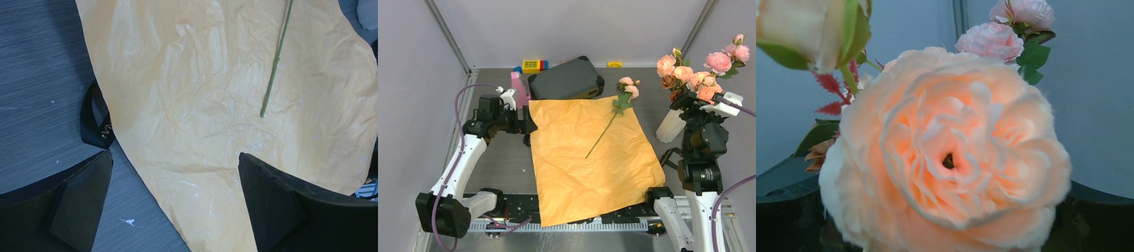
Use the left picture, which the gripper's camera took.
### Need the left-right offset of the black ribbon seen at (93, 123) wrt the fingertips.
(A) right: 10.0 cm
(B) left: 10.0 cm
B

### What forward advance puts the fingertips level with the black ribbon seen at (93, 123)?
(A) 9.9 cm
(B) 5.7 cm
A

